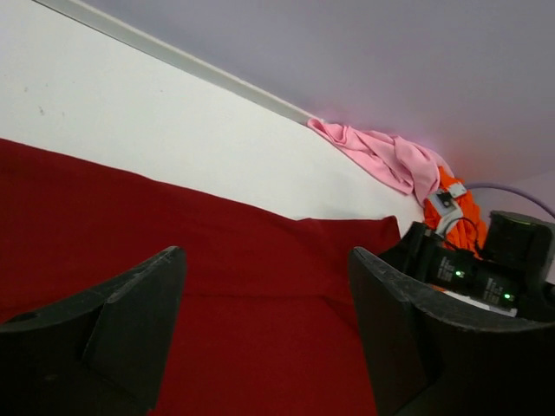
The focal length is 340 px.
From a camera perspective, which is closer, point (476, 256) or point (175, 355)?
point (175, 355)

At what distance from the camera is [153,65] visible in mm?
452

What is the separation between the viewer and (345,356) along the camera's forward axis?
489mm

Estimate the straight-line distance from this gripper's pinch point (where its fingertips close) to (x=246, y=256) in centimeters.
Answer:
29.5

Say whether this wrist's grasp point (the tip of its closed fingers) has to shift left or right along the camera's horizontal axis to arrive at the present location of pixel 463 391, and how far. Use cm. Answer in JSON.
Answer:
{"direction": "right", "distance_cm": 3.9}

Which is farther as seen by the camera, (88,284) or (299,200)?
(299,200)

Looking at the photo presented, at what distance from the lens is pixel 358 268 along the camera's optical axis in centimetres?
12.8

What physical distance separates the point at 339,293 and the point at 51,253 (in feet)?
1.242

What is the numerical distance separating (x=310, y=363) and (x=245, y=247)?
6.98 inches

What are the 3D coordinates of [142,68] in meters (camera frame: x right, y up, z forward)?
(-0.180, 0.188, 0.440)

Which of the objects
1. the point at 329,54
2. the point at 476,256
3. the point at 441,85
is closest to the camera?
the point at 476,256

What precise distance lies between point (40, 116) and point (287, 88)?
1.166 ft

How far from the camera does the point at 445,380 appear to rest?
0.209 ft

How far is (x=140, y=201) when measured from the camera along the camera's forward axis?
1.258ft

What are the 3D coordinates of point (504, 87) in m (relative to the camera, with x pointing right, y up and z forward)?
(0.370, 0.206, 0.554)

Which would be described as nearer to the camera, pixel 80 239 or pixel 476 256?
pixel 80 239

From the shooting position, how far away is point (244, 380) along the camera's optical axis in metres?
0.389

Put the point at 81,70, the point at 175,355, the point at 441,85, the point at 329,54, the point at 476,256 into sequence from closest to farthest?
the point at 175,355, the point at 81,70, the point at 476,256, the point at 329,54, the point at 441,85

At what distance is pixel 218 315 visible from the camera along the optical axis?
1.301 feet

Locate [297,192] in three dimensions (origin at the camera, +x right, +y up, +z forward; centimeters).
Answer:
(2.8, 3.2, 53.6)

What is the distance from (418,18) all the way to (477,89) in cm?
19.5

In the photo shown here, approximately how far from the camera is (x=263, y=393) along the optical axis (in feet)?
1.300

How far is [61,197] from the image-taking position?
0.337 metres

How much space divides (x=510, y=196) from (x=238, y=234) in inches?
30.48

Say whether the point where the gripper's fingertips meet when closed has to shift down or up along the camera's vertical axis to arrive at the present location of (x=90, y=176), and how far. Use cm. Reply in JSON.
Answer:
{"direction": "up", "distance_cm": 5.5}

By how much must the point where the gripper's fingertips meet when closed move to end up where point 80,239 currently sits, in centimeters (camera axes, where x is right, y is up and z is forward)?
(-19.3, -1.0, 18.6)

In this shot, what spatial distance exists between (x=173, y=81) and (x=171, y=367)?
0.360 meters
